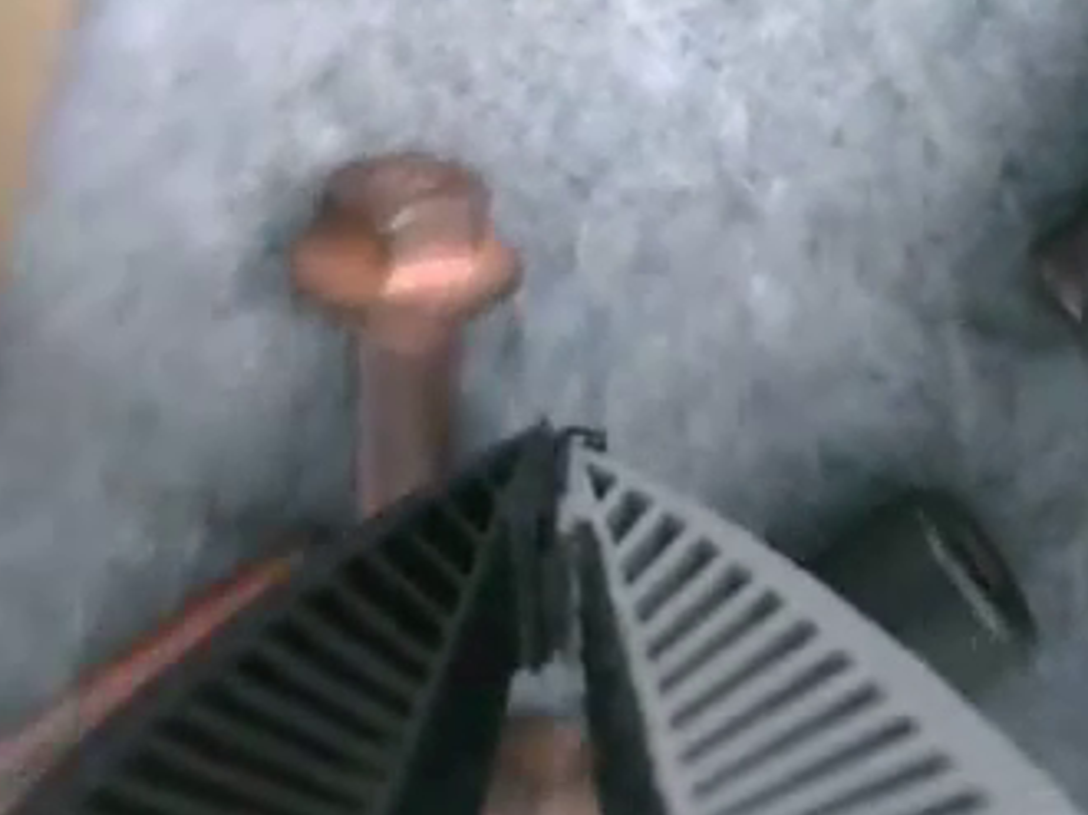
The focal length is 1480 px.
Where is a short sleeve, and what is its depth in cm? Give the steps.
Pixel: (937, 582)
Endpoints: (858, 513), (1026, 645)
Apparent span = sqrt((1026 - 858)**2 + (645 - 513)**2) = 214 px
Actual span ~ 1.8 cm
Distance from the camera = focal length * actual span / apparent span = 1480 * 1.8 / 214 = 12.4 cm
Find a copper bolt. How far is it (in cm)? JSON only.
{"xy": [407, 259], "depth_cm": 12.3}
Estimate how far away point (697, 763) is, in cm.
8.9
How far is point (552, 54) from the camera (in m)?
0.130
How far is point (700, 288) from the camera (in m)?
0.135
